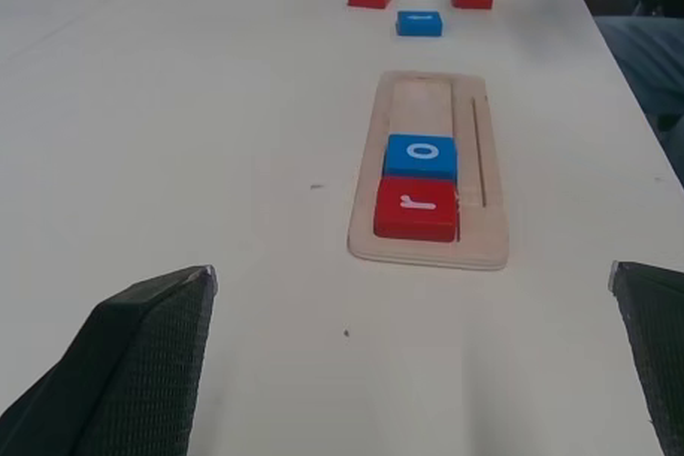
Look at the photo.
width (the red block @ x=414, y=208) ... 3.2 cm
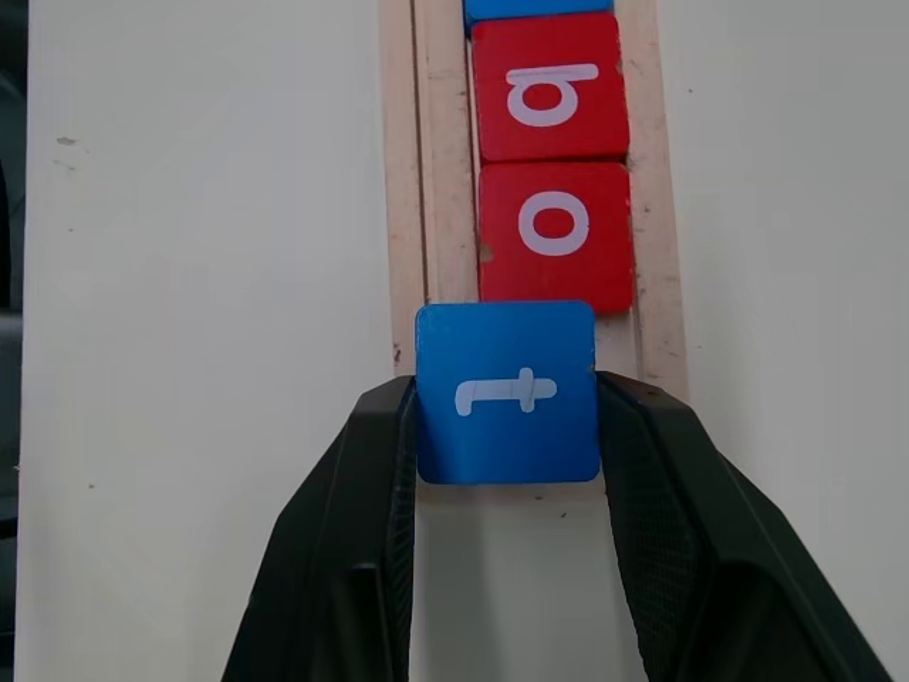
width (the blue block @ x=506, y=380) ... 3.0 cm
